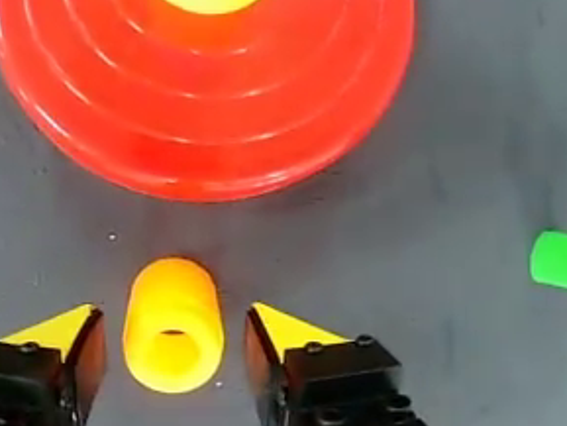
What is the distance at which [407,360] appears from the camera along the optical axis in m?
0.185

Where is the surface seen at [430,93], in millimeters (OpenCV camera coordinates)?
(69, -51, 175)

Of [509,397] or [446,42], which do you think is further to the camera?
[509,397]

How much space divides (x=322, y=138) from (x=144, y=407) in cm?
12.9

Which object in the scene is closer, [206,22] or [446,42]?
[206,22]

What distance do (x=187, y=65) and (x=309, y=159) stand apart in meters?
0.051

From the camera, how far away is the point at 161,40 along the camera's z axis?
4.77 inches

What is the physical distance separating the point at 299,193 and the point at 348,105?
0.131 feet

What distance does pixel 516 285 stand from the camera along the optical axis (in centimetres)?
20.0

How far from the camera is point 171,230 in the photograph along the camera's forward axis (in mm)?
151

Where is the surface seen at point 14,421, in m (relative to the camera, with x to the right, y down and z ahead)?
(-0.047, 0.042, 0.059)

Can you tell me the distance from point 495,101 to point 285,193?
121 millimetres

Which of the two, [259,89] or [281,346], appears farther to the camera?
[259,89]

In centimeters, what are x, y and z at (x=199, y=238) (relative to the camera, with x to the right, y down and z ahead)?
(-3.2, 1.0, 15.4)

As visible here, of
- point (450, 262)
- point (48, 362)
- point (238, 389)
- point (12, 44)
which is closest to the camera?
point (48, 362)

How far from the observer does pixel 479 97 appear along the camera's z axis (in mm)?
183

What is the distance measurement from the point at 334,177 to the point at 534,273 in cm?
13.8

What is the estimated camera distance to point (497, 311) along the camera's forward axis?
0.649 feet

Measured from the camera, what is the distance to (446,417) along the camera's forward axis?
19.8 cm

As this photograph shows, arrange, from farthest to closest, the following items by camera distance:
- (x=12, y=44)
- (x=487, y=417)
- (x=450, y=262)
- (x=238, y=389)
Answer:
(x=487, y=417)
(x=450, y=262)
(x=238, y=389)
(x=12, y=44)

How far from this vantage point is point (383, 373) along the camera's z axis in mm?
78

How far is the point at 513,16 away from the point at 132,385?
262 mm

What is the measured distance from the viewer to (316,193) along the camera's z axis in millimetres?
164
